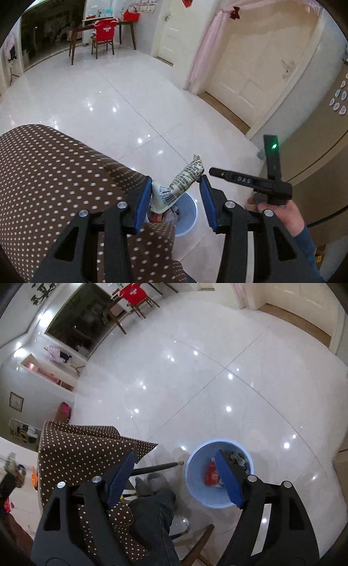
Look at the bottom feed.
**Question:** What's the camera depth reading for the bin @ (196, 492)? I need it in centimeters. No need to be exact. Don't use digits.
**Answer:** Fifty-one centimetres.

**Question:** How far back from the red packet @ (211, 476) is the point at (121, 311) along the optical axis? I need it in centimeters. No need to be exact. Don't use digits.
**Answer:** Two hundred sixty-nine centimetres.

**Question:** Estimate how far from the lens the point at (266, 515) is. I need it in centimeters. No need to be exact. Don't use digits.
**Answer:** Forty-five centimetres.

**Question:** What's the camera depth reading for the point at (208, 320)? I need it in centimeters. No need to be exact. Don't use digits.
**Answer:** One hundred fifteen centimetres.

